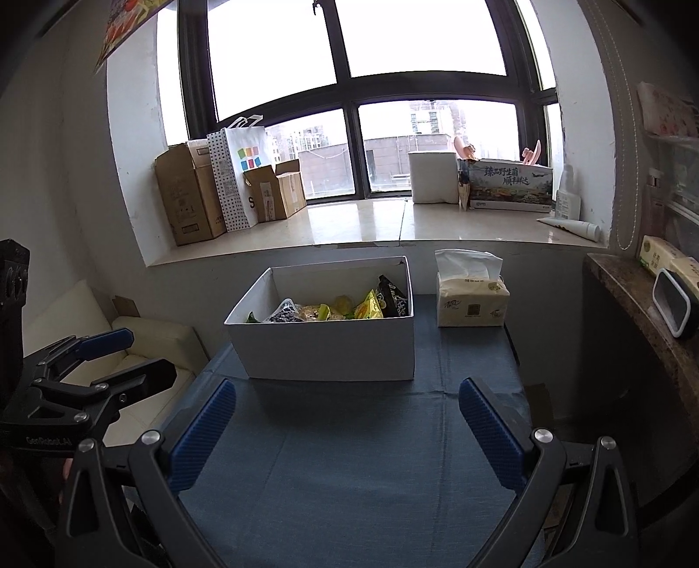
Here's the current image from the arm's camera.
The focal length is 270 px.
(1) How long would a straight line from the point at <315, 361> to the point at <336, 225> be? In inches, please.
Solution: 18 inches
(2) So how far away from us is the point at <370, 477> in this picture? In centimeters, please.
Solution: 27 centimeters
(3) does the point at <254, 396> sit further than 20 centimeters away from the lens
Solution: yes
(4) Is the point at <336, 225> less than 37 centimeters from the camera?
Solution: no
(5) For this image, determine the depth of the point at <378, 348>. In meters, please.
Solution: 0.37 meters
